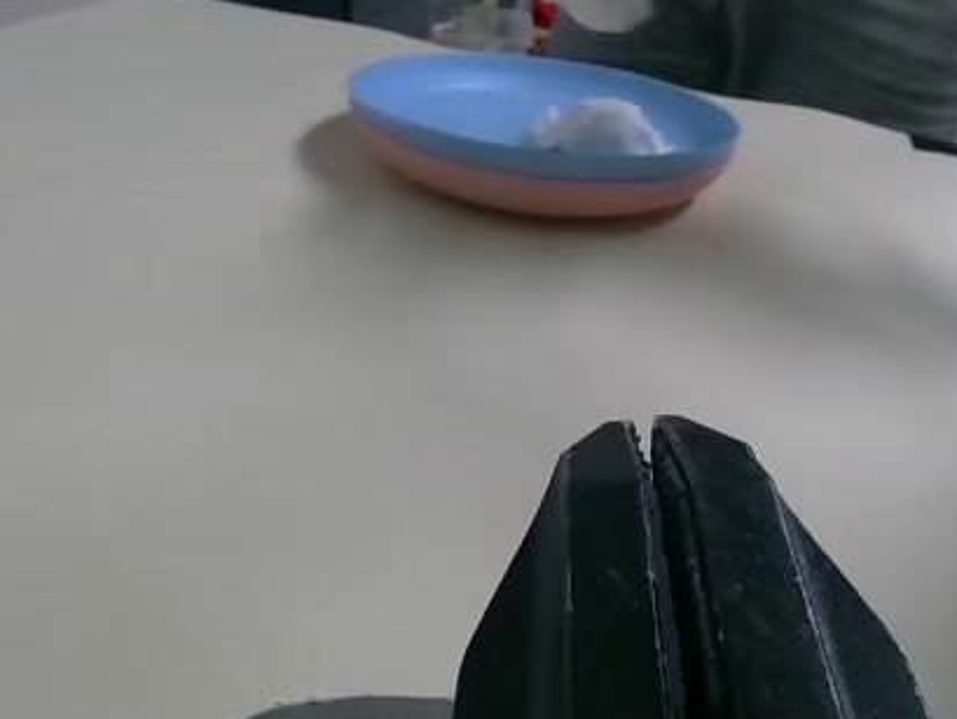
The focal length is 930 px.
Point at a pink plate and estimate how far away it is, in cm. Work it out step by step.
Pixel: (478, 186)
Edges: (380, 159), (696, 195)
Apparent size = √((696 − 380)² + (195 − 159)²) = 318 px
Real size ≈ 14.3 cm
Distance = focal length × real size ÷ apparent size = 930 × 14.3 ÷ 318 = 41.8 cm
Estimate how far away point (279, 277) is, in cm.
33.1
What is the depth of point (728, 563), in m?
0.070
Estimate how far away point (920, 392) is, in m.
0.328
